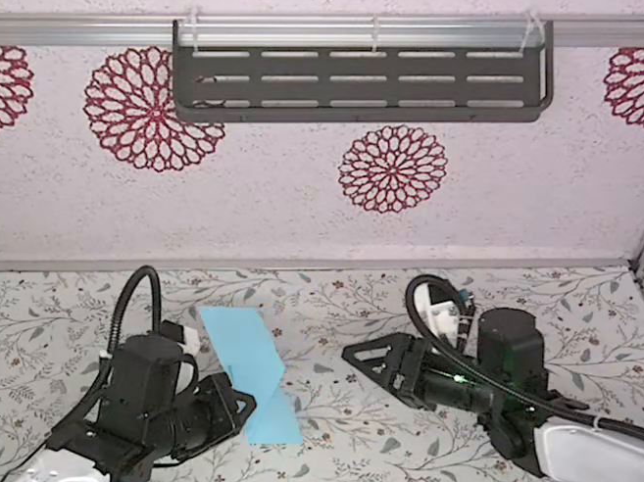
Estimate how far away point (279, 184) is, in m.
1.172
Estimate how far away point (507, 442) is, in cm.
71.3
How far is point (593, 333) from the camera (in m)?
1.155
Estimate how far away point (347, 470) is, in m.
0.994
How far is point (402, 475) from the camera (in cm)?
99.1
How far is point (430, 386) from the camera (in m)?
0.808
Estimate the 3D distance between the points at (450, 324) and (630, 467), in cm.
30.2
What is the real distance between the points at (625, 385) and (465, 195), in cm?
38.4
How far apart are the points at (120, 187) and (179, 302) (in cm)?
20.6
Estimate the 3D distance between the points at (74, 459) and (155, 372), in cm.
11.0
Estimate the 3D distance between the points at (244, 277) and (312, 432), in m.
0.322
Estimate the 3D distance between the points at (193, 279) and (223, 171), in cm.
19.1
